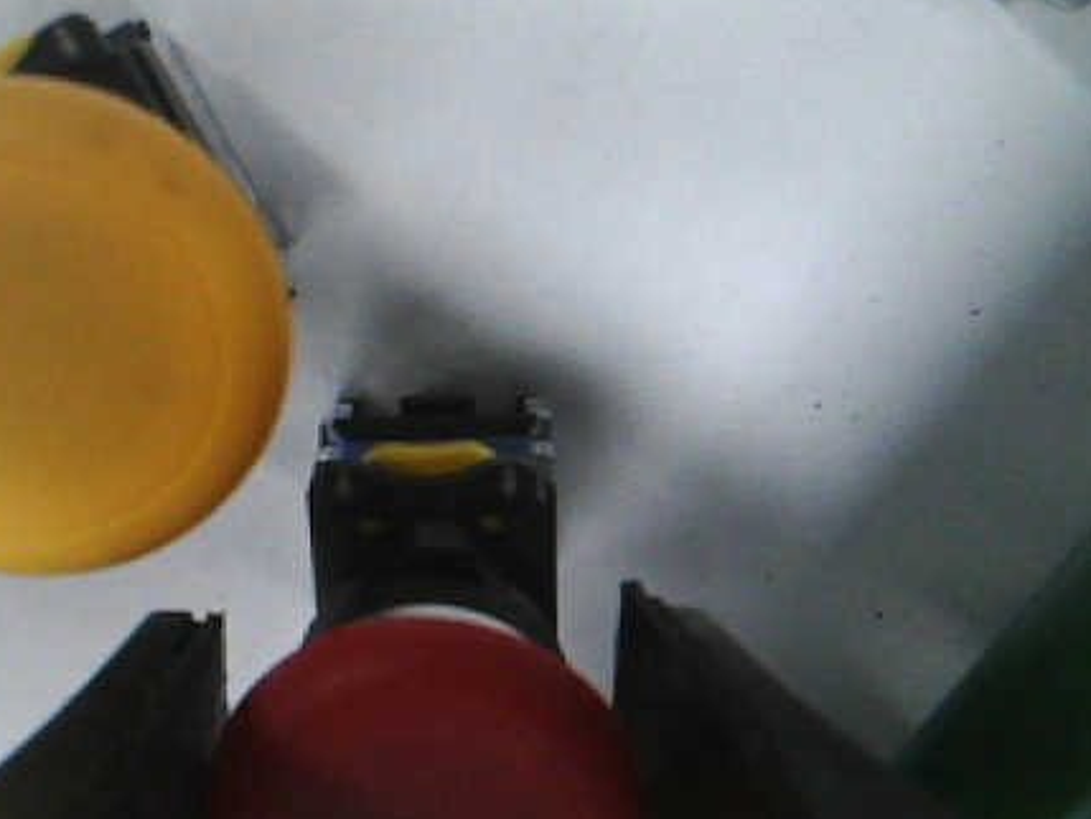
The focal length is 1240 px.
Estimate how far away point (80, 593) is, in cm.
18.2
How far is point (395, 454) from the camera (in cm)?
14.8
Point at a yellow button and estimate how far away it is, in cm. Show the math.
Pixel: (26, 306)
Edge pixels: (27, 77), (27, 571)
Apparent size = 571 - 77 = 494 px
True size ≈ 3.8 cm
Depth = focal length · true size / apparent size = 1240 · 3.8 / 494 = 9.5 cm
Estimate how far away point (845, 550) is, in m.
0.19
